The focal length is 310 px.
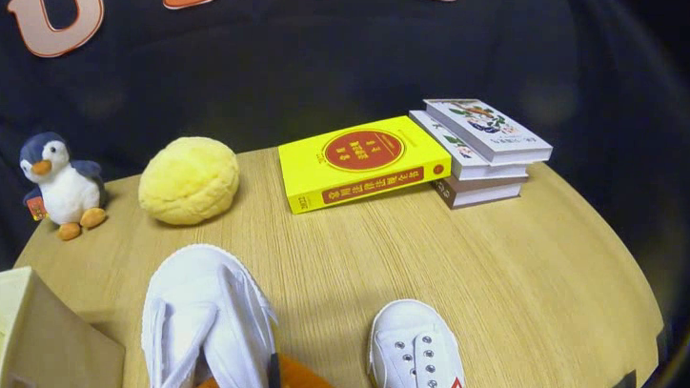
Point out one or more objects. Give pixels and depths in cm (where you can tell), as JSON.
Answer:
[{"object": "open storage box", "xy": [24, 378], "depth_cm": 8.7}, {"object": "tabletop", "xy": [529, 293]}, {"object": "white shoe", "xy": [207, 321], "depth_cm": 11.1}]

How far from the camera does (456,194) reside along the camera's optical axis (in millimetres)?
457

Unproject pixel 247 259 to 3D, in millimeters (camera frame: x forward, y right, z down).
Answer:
(380, -124, 97)

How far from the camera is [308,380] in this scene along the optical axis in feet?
0.34

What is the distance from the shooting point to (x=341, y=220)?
17.49 inches

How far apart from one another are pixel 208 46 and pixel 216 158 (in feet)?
1.08

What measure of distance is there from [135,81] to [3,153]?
0.51 meters

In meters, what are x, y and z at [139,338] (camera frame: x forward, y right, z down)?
(0.266, -0.229, 0.192)

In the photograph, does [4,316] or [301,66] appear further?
[301,66]

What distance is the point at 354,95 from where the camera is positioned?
0.67 meters

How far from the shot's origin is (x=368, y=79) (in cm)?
65.4

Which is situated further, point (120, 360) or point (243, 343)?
point (120, 360)

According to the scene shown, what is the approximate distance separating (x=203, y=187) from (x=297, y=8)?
0.46 m

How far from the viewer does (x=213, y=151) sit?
434 mm

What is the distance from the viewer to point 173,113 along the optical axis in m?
0.61

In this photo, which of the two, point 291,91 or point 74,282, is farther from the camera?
point 291,91

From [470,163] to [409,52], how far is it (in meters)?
0.35

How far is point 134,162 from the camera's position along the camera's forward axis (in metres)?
0.66
